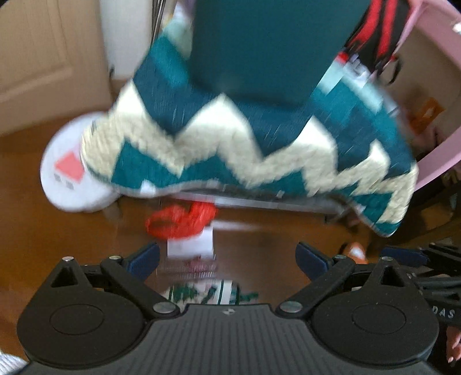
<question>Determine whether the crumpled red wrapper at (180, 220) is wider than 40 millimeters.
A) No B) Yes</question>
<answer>B</answer>
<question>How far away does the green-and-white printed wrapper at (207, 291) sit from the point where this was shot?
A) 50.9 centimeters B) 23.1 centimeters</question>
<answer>A</answer>
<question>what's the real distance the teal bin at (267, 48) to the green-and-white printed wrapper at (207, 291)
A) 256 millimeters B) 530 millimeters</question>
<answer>B</answer>
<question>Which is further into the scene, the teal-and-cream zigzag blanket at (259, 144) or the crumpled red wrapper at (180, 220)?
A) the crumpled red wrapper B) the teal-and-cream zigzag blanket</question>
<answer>A</answer>
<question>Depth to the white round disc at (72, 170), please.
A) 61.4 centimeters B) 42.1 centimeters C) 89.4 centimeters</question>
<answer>B</answer>
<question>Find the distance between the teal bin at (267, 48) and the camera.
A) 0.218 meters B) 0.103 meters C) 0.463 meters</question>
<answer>A</answer>
